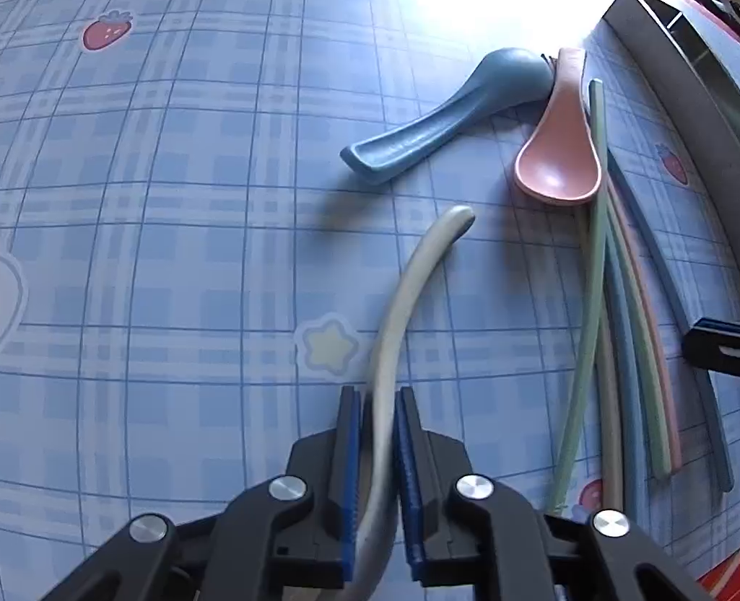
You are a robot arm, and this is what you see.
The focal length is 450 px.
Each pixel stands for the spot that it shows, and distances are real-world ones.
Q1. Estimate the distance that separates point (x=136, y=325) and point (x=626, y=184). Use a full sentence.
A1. Measured point to point, point (x=136, y=325) and point (x=626, y=184) are 228mm apart.

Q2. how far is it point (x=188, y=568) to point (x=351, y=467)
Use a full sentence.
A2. The vector from point (x=188, y=568) to point (x=351, y=467) has a length of 40mm.

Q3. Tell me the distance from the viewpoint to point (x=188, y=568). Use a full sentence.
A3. The picture puts point (x=188, y=568) at a depth of 64mm.

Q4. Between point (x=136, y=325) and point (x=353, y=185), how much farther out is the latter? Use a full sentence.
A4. Point (x=353, y=185) is more remote from the camera than point (x=136, y=325) by 35mm.

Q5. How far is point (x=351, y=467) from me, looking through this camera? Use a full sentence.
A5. Along the camera's viewing axis, point (x=351, y=467) is 90mm out.

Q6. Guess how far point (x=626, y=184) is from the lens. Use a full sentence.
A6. Relative to the camera, point (x=626, y=184) sits at a depth of 198mm.

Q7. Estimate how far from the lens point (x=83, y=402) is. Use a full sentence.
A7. The scene depth at point (x=83, y=402) is 110mm.

